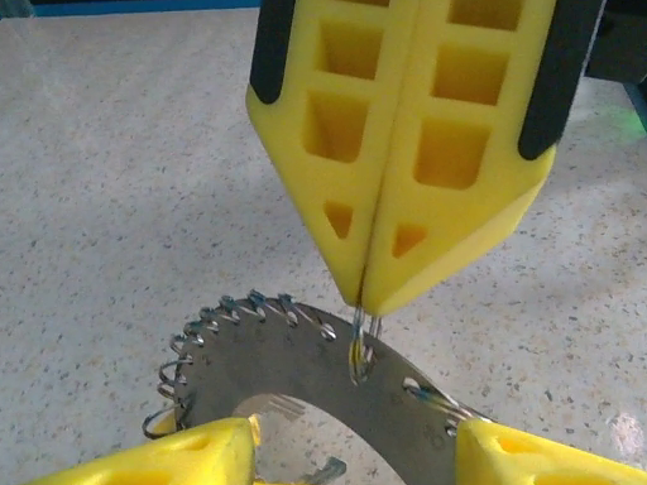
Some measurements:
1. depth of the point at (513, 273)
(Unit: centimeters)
27.2 centimeters
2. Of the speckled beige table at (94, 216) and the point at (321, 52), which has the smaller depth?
the point at (321, 52)
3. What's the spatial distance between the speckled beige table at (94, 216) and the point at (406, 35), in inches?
12.9 inches
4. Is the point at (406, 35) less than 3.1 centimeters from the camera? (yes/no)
no
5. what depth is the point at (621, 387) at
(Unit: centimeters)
21.7 centimeters
